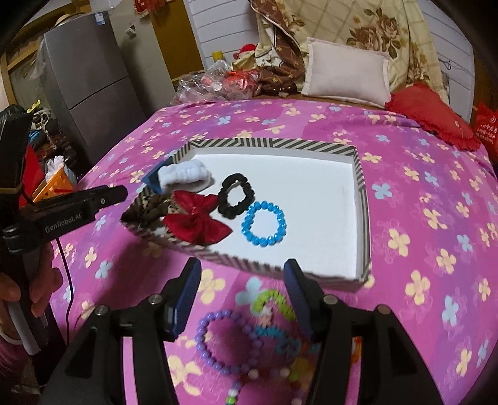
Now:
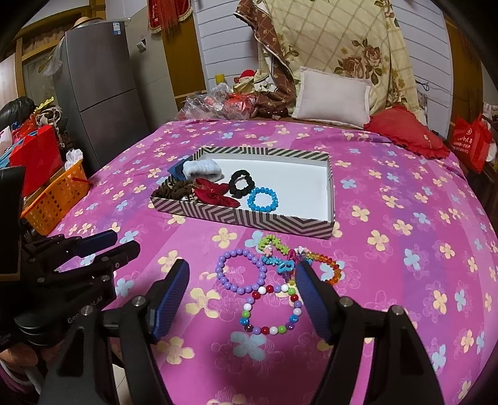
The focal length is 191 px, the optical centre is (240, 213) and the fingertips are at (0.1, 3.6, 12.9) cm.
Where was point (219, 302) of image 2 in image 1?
[201, 378]
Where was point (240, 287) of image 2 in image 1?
[226, 366]
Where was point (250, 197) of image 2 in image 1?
[246, 219]
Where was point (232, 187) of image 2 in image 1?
[222, 202]
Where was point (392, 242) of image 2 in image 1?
[433, 288]
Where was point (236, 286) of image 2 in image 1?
[221, 363]
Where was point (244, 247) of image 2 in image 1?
[234, 304]
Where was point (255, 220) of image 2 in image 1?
[249, 268]
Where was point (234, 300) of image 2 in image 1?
[218, 379]
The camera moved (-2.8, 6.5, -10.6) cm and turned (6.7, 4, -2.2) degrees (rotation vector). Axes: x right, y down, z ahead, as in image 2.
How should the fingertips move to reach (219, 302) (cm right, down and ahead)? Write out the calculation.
In image 1: (201, 378)
Lens distortion: too large to triangulate
Depth by eye ≈ 21.4 cm
Right of the camera ≈ -2.5 cm
Down from the camera ≈ 10.9 cm
Offset = (right, down, depth) - fingertips = (-2.5, 10.9, 21.4) - (0.1, 3.6, 12.9) = (-2.6, 7.3, 8.5) cm
Between the fingers? no
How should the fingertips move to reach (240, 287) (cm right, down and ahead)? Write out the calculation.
In image 1: (226, 366)
Lens distortion: too large to triangulate
Depth by eye ≈ 21.9 cm
Right of the camera ≈ 0.0 cm
Down from the camera ≈ 9.0 cm
Offset = (right, down, depth) - fingertips = (0.0, 9.0, 21.9) - (0.1, 3.6, 12.9) = (-0.1, 5.4, 9.0) cm
Between the fingers? no
